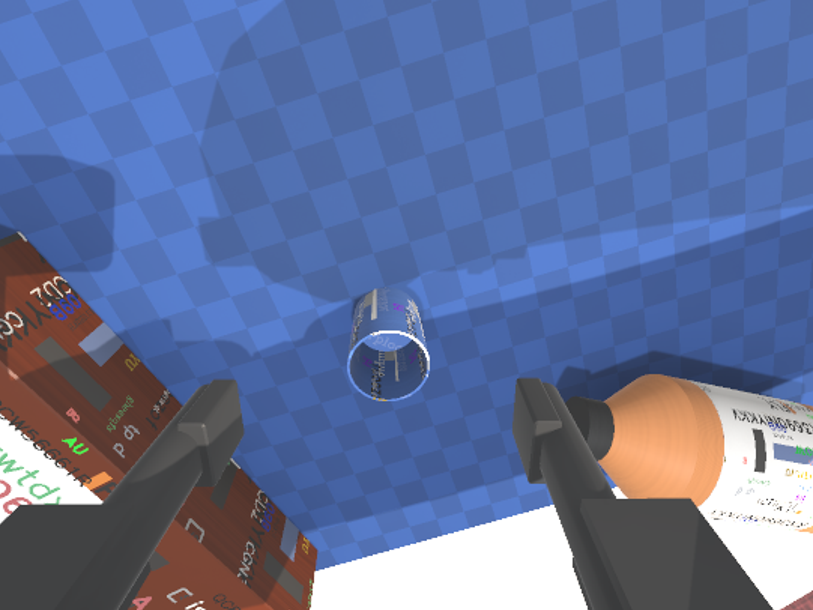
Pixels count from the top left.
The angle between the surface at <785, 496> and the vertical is 83 deg.
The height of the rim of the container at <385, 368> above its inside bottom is 1.6 in.
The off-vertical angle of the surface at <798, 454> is 47 deg.
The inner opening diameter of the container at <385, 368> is 1.3 in.
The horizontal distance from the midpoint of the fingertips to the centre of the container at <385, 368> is 1.0 in.
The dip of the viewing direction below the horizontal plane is 66 deg.
